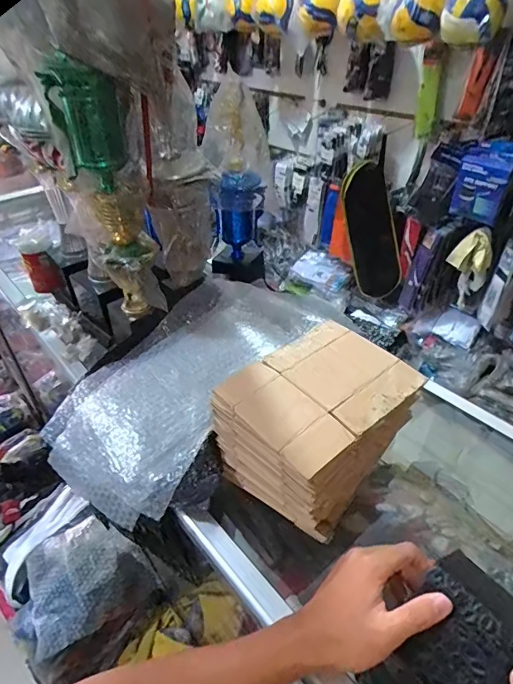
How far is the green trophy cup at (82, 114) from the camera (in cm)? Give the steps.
Edges: (60, 51), (111, 193)
Physical size ≈ 19.4 cm
Size in pixels = √((111 - 60)² + (193 - 51)²) = 151 px
Focal length ≈ 430 px
Distance from the camera = focal length · physical size / size in pixels = 430 · 19.4 / 151 = 55.2 cm
